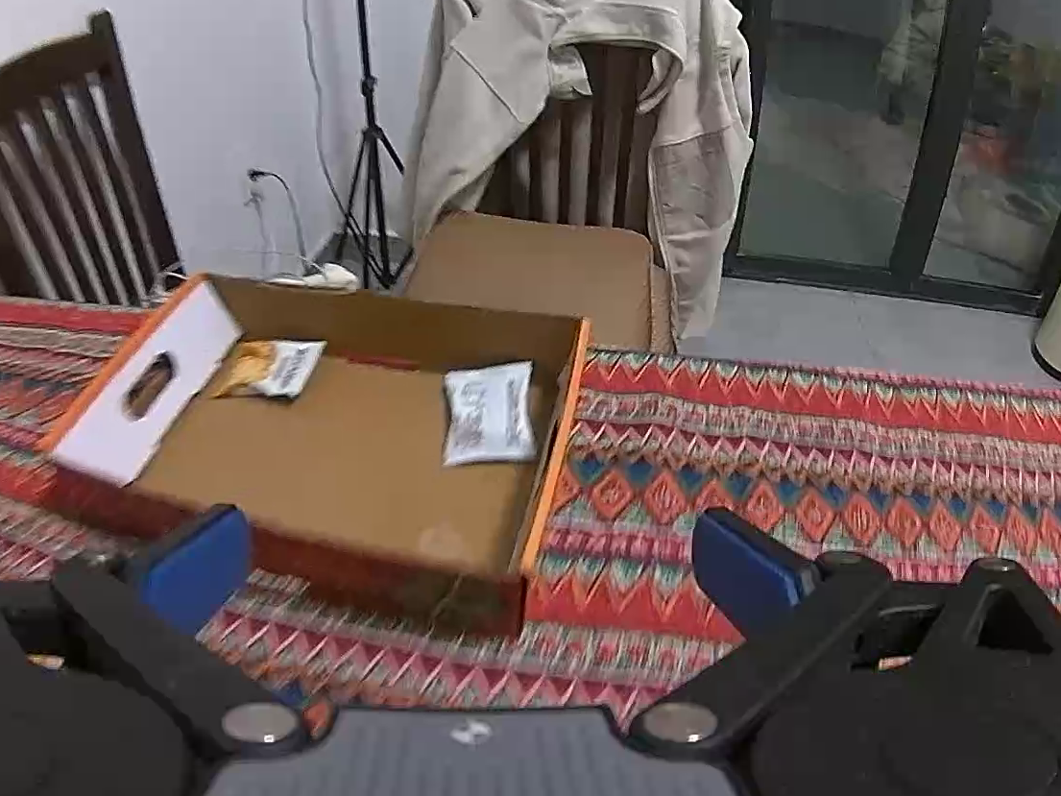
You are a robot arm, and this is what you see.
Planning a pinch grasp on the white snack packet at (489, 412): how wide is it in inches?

2.4

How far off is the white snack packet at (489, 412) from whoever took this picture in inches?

20.0

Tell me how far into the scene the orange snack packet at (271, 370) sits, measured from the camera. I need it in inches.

21.8

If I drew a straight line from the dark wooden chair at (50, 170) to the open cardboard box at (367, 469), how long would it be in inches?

30.4

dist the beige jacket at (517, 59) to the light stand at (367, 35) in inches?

26.9

